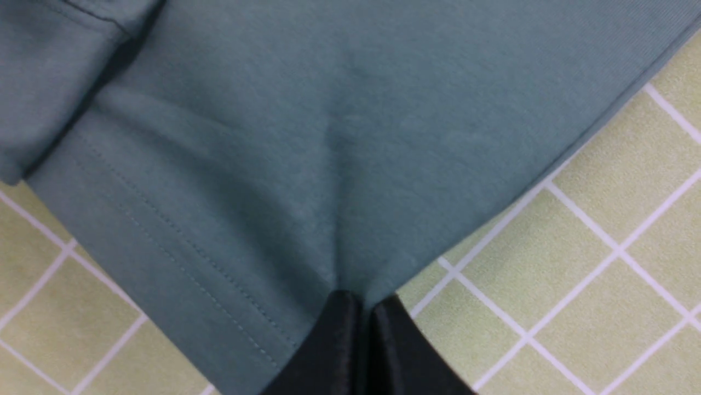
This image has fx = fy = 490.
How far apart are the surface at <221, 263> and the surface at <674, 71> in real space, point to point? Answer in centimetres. ~17.6 cm
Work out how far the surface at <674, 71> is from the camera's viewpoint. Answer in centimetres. I'd estimate 17.7 cm.
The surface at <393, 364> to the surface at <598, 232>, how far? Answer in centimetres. That's roughly 13.7 cm.
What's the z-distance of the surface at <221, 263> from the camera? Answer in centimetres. 17.7 cm, roughly.
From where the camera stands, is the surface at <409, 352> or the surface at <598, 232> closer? The surface at <409, 352> is closer to the camera.
